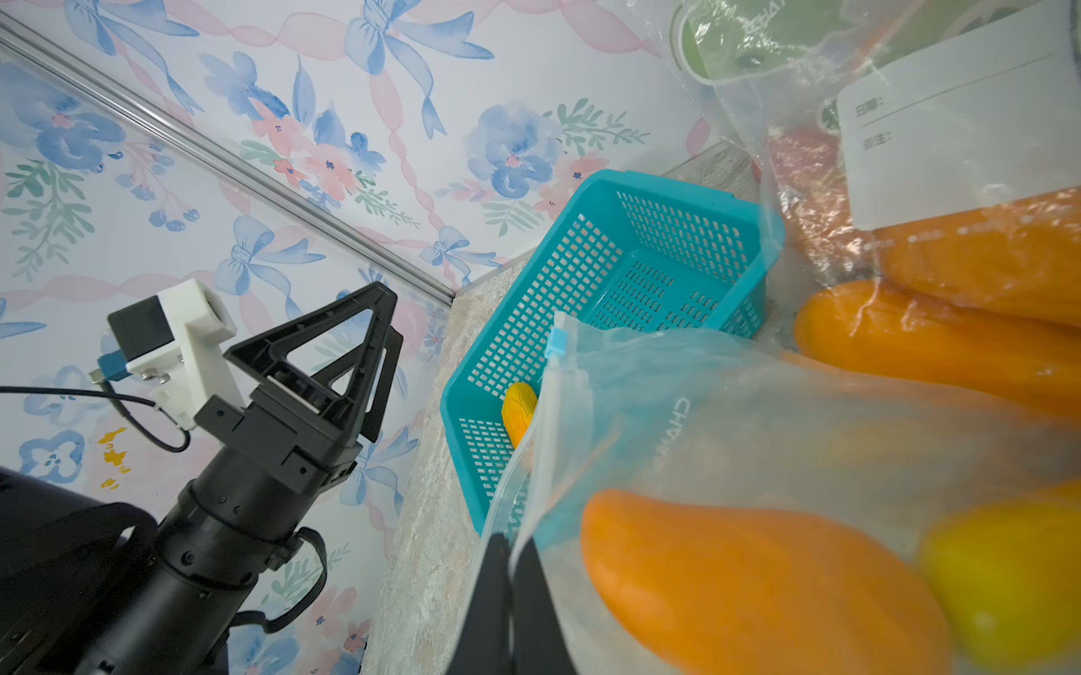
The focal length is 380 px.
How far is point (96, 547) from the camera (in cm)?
16.7
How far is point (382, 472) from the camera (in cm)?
75.4
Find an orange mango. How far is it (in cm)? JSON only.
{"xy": [869, 327], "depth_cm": 22.7}
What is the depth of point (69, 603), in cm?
16.0
